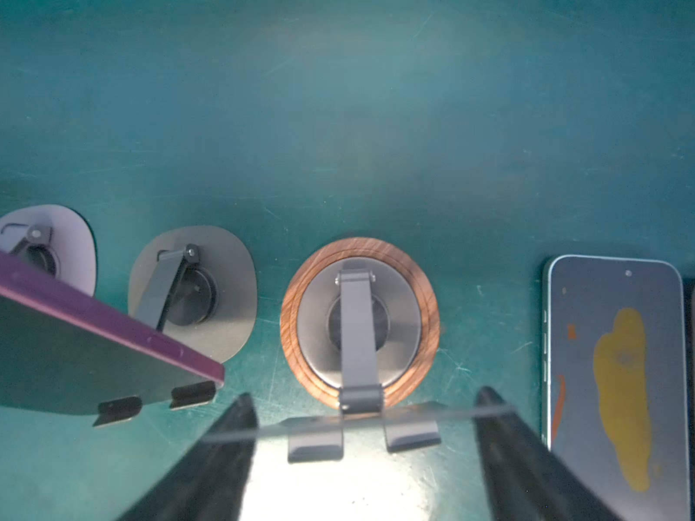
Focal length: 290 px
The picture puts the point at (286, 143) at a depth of nineteen centimetres.
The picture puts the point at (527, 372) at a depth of seventeen centimetres.
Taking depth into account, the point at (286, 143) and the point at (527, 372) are twenty centimetres apart.
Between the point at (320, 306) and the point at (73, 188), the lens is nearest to the point at (320, 306).
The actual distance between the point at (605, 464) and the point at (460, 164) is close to eighteen centimetres.
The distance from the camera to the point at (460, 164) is eighteen centimetres.
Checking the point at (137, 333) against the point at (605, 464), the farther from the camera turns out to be the point at (605, 464).
